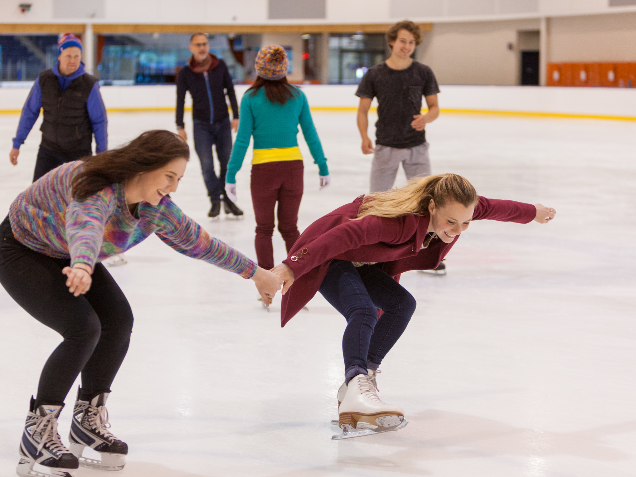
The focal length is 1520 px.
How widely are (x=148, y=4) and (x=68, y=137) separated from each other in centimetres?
3271

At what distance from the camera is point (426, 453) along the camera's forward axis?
4163mm

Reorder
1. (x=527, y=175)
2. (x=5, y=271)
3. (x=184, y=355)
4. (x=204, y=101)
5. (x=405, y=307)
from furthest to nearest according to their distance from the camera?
(x=527, y=175)
(x=204, y=101)
(x=184, y=355)
(x=405, y=307)
(x=5, y=271)

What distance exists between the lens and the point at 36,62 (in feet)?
129

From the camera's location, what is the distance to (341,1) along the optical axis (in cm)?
4151

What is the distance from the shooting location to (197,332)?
631cm

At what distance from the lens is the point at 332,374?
539 centimetres

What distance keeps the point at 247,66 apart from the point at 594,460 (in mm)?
39286

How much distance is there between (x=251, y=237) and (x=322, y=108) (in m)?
29.6

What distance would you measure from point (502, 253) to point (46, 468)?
5.93 metres

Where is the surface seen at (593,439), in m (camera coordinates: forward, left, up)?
(4.32, -0.78, -0.57)

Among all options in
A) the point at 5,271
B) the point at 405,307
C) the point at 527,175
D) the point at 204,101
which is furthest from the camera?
the point at 527,175

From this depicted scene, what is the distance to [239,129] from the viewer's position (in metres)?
7.02

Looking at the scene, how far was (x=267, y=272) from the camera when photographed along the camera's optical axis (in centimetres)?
412

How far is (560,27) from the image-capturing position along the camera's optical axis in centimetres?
3847

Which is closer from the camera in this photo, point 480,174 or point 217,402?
point 217,402

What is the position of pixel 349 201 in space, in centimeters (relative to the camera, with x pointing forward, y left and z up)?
(1318, -27, 32)

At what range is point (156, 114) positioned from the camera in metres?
35.0

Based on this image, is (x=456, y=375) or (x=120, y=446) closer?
(x=120, y=446)

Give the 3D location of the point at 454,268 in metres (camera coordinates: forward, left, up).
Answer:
(8.70, -0.78, -0.17)

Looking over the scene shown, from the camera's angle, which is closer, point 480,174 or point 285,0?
point 480,174

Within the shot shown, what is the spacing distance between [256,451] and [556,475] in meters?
0.83

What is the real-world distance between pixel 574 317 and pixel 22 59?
33421mm
